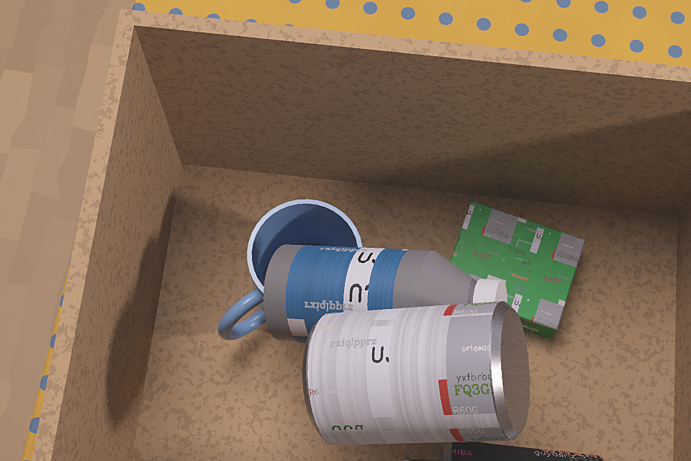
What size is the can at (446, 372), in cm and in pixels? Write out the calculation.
Physical span ~ 12.5 cm
Edges: (302, 377), (528, 370)
Span in the image = sqrt((528 - 302)**2 + (377 - 370)**2) = 226 px
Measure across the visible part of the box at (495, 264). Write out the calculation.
Physical span ~ 8.6 cm
Edges: (454, 250), (568, 290)
Span in the image = sqrt((568 - 454)**2 + (290 - 250)**2) = 121 px
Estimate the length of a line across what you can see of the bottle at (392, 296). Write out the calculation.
Physical span ~ 14.6 cm
Edges: (263, 292), (506, 300)
Span in the image = sqrt((506 - 263)**2 + (300 - 292)**2) = 243 px
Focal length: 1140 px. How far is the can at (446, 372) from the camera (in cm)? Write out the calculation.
Depth = focal length * physical span / span in the image = 1140 * 12.5 / 226 = 63.1 cm
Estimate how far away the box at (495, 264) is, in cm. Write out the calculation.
Depth = focal length * physical span / span in the image = 1140 * 8.6 / 121 = 81.0 cm
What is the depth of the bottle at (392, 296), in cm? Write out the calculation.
Depth = focal length * physical span / span in the image = 1140 * 14.6 / 243 = 68.5 cm
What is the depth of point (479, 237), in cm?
82.5
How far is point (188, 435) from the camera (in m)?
0.806
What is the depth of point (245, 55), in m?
0.688
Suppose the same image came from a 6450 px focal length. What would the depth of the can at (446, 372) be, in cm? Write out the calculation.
Depth = focal length * physical span / span in the image = 6450 * 12.5 / 226 = 356.7 cm
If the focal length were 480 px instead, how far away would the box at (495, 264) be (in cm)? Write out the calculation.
Depth = focal length * physical span / span in the image = 480 * 8.6 / 121 = 34.1 cm
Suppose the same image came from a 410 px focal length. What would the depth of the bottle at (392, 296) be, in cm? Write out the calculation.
Depth = focal length * physical span / span in the image = 410 * 14.6 / 243 = 24.6 cm
